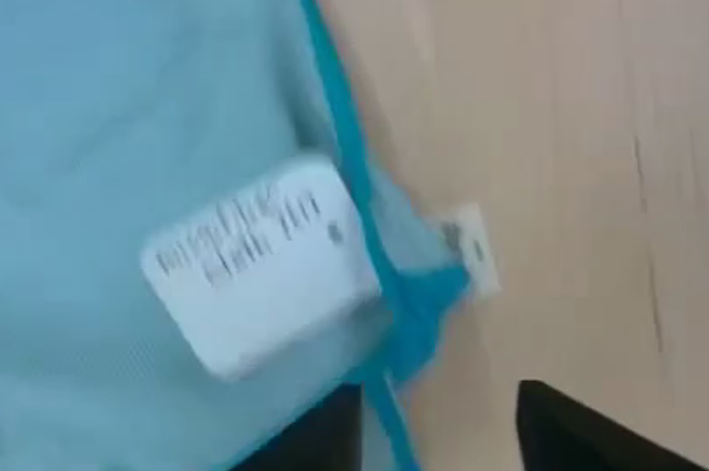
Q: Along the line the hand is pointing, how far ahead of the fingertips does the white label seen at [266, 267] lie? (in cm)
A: 4.9 cm.
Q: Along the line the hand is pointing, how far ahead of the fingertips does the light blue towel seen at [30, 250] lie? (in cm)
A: 5.5 cm.
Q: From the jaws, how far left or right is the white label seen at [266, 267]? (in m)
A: 0.042 m to the left.
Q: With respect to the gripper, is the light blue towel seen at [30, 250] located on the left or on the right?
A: Left.
